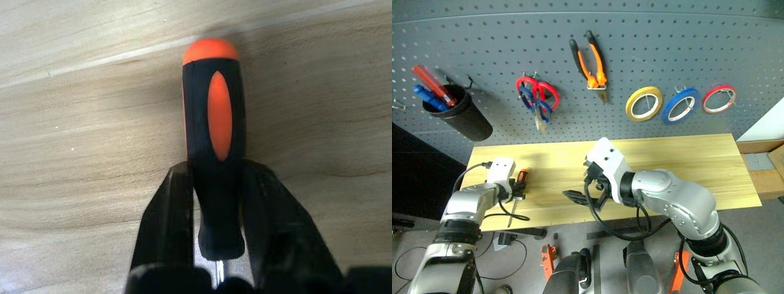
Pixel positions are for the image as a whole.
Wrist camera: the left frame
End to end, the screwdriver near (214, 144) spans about 3.5 inches.
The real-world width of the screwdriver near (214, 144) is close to 0.8 inches.
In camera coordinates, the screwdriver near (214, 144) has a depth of 3.6 inches.
